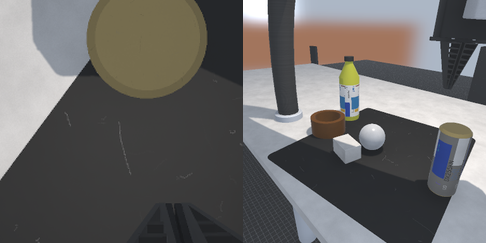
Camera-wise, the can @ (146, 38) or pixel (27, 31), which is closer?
The can @ (146, 38)
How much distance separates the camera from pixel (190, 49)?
Roughly 16cm
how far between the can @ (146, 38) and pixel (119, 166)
Roughly 17cm
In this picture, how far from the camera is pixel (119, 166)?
Roughly 31cm
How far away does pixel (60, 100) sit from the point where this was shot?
Roughly 30cm
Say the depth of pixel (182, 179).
Roughly 31cm
